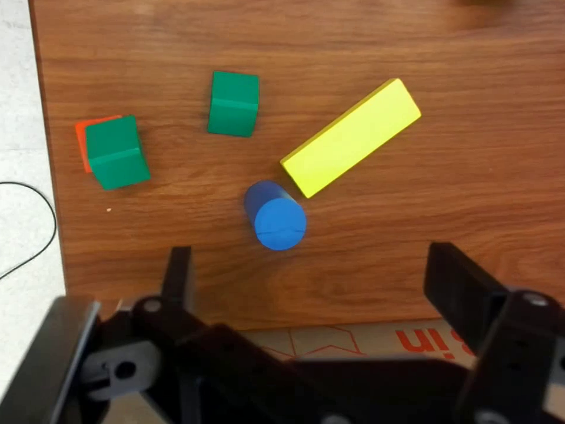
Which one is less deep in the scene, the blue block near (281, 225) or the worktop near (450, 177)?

Pretty sure it's the blue block.

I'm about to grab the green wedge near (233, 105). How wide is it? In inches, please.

I'd estimate 1.2 in.

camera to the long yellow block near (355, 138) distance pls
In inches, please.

11.1 in.

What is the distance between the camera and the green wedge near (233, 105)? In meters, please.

About 0.269 m from the camera.

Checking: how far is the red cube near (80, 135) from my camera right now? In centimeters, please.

Around 25.9 cm.

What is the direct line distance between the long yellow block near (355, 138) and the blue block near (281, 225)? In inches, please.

approx 3.6 in

